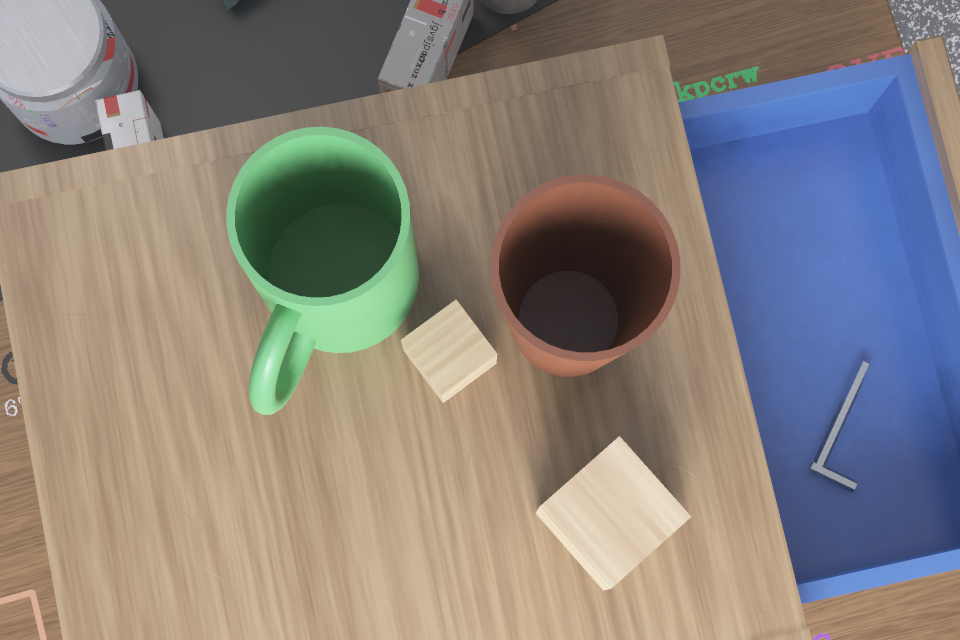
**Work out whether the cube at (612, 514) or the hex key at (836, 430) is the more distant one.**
the hex key

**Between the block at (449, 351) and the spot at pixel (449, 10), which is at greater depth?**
the spot at pixel (449, 10)

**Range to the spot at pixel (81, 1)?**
104.0 centimeters

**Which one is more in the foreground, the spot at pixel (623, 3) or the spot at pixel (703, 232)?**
the spot at pixel (703, 232)

